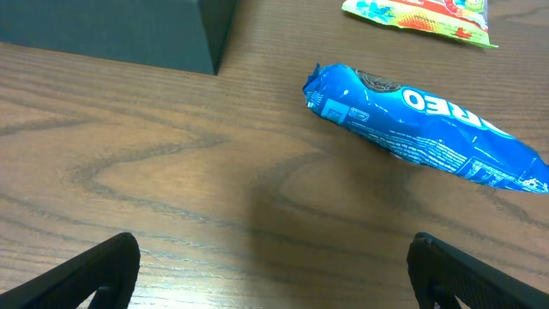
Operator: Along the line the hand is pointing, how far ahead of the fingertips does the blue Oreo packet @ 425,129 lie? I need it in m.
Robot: I'd say 0.110 m.
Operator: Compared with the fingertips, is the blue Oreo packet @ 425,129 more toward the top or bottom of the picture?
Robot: The blue Oreo packet @ 425,129 is closer to the top edge than the fingertips.
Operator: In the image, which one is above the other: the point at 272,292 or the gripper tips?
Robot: The gripper tips appear above the point at 272,292 in the image.
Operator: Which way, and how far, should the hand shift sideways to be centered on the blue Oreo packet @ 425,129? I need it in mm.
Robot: Something like 106 mm to the right.
